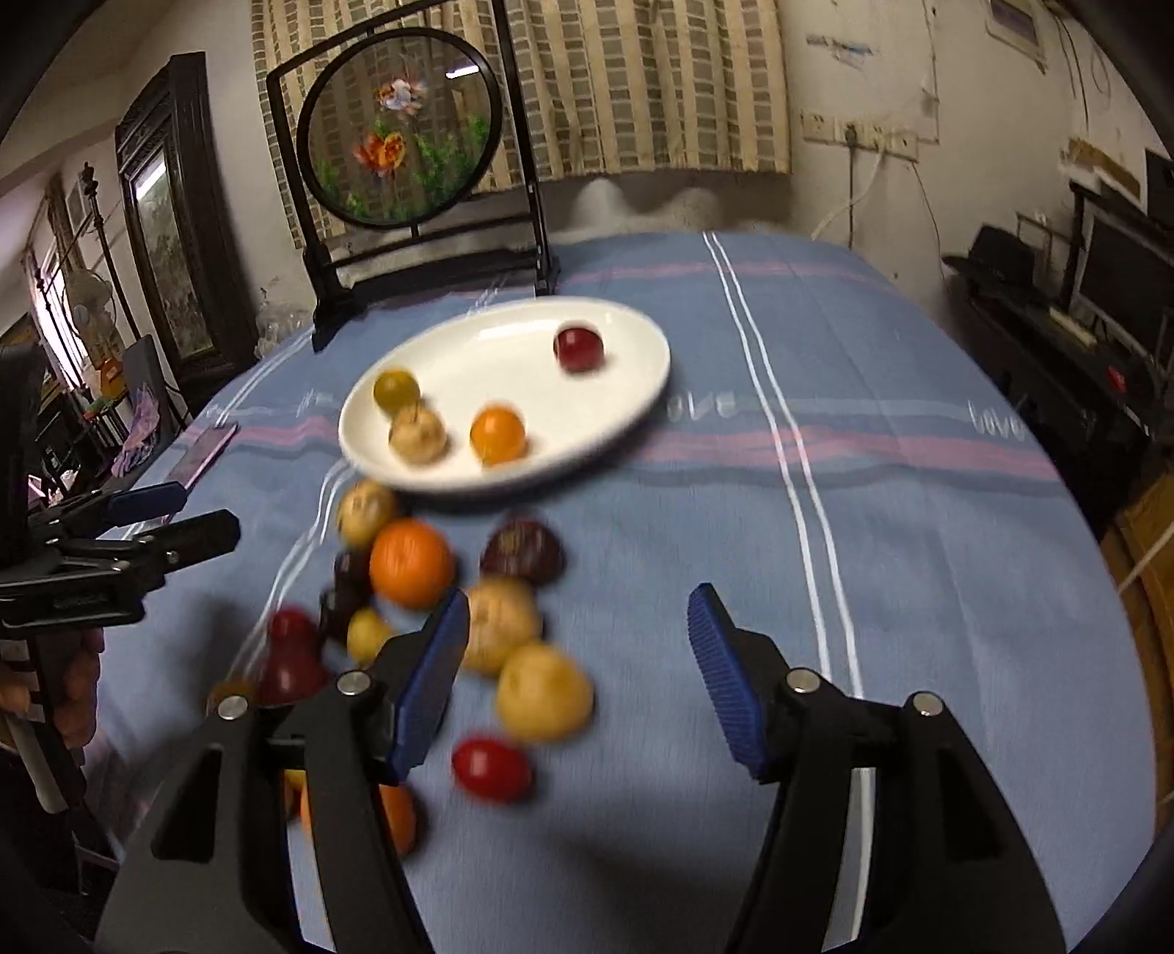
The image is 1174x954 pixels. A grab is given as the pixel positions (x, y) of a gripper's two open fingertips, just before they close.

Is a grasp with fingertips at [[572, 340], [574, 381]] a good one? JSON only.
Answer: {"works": true}

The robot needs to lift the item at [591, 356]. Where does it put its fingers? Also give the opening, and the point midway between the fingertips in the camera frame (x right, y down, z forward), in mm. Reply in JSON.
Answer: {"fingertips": [[542, 369], [615, 346]], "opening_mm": 63, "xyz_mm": [-2, -96, 347]}

